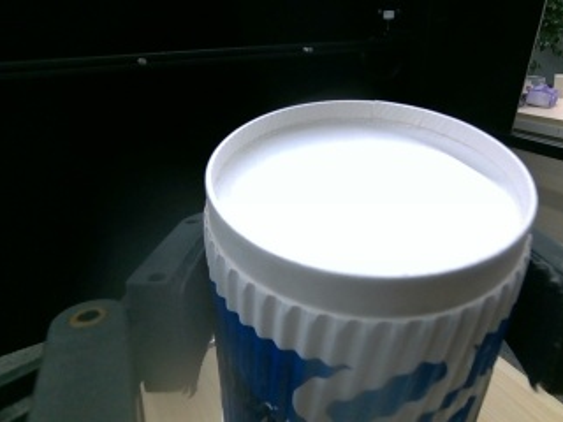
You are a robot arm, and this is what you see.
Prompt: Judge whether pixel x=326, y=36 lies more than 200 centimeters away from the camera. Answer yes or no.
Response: No.

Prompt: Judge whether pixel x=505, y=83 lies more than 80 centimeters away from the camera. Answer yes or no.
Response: Yes.

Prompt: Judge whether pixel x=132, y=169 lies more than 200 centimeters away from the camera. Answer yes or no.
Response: No.

